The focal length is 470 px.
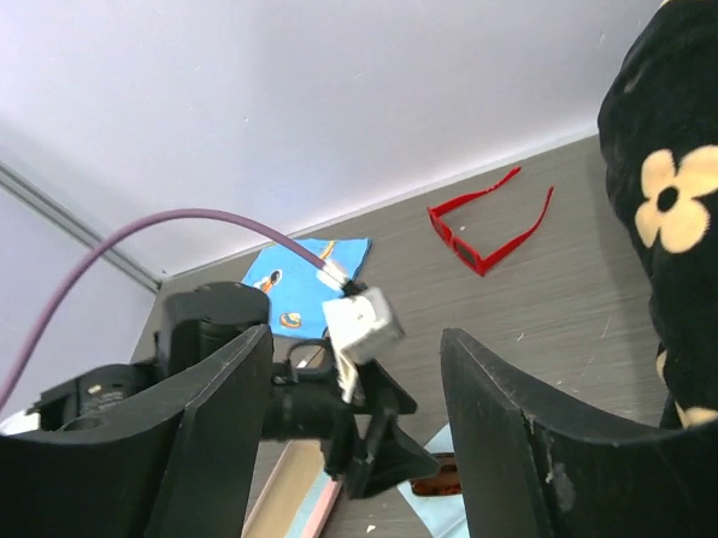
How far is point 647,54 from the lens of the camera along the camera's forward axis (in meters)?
0.437

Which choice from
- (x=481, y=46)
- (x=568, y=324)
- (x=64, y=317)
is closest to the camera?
(x=568, y=324)

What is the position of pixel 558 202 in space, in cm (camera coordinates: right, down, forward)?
(27.1, -9.0, 64.0)

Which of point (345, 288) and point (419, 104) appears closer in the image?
point (345, 288)

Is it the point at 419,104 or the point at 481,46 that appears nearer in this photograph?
the point at 481,46

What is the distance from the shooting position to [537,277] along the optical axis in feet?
1.926

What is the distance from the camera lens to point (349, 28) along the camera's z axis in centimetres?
63.4

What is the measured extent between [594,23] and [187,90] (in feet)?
1.894

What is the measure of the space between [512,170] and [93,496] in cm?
73.1

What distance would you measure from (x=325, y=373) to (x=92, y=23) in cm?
62.1

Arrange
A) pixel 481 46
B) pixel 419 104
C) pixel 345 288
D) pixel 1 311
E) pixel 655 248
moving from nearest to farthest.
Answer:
pixel 345 288 → pixel 655 248 → pixel 481 46 → pixel 419 104 → pixel 1 311

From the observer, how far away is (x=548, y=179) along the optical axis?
67.2 centimetres

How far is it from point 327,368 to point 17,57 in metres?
0.715

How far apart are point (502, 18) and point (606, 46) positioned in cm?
14.3

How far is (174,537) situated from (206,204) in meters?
0.894

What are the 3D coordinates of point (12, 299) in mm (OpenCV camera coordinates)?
(-622, 54, 845)

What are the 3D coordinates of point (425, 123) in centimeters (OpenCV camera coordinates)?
(10.3, -22.5, 73.4)

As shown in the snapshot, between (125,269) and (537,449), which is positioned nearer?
(537,449)

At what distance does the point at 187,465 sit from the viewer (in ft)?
0.260

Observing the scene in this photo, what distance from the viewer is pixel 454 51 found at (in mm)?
645

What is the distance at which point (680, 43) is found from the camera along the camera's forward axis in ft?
1.290

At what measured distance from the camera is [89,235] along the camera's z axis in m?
0.994

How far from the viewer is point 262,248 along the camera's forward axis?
37.48 inches
